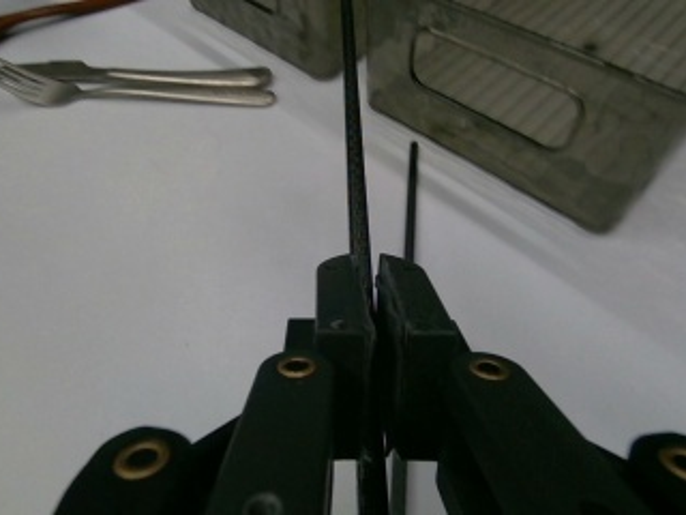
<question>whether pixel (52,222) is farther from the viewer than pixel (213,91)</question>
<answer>No</answer>
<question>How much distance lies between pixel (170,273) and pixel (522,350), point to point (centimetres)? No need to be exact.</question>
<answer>About 16 cm</answer>
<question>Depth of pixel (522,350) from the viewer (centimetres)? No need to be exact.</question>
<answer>About 19 cm</answer>
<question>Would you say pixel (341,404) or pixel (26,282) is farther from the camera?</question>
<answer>Pixel (26,282)</answer>
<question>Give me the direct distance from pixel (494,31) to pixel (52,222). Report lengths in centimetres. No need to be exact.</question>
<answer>About 23 cm</answer>
